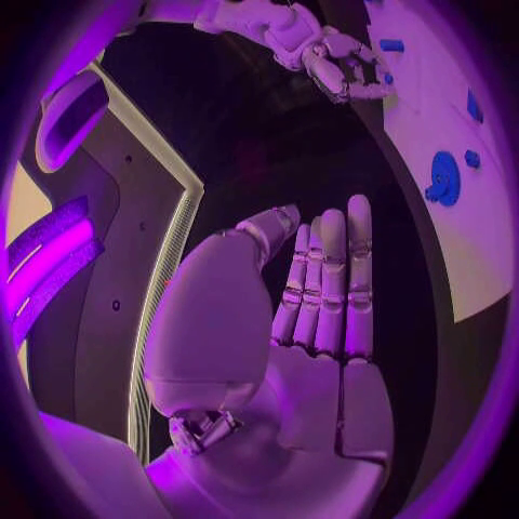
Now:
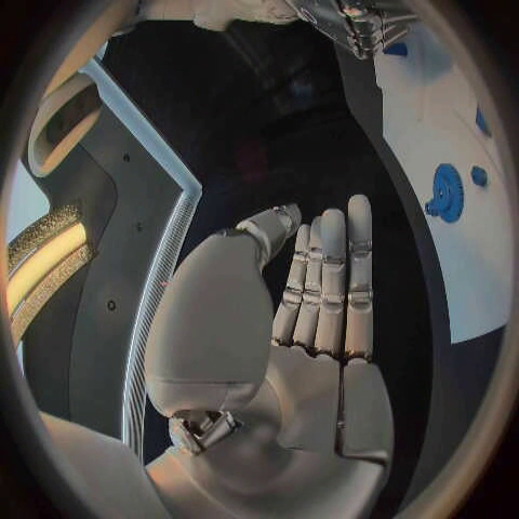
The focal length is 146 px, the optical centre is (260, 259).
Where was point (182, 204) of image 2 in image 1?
[184, 203]
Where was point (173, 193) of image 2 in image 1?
[175, 192]
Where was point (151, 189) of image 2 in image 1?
[153, 190]
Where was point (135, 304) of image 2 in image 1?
[139, 303]
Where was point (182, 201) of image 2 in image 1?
[184, 200]
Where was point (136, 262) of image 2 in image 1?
[140, 262]
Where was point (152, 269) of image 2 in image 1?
[156, 269]
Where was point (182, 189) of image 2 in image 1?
[184, 188]
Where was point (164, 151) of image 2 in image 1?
[166, 152]
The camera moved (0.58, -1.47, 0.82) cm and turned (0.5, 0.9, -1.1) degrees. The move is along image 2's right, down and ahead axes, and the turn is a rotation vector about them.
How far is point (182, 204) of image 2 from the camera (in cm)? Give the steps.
In image 1: (184, 203)
Lens distortion: too large to triangulate
Depth by eye ≈ 157.3 cm
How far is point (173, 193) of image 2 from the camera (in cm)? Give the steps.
In image 1: (175, 192)
Lens distortion: too large to triangulate
Depth by eye ≈ 154.0 cm
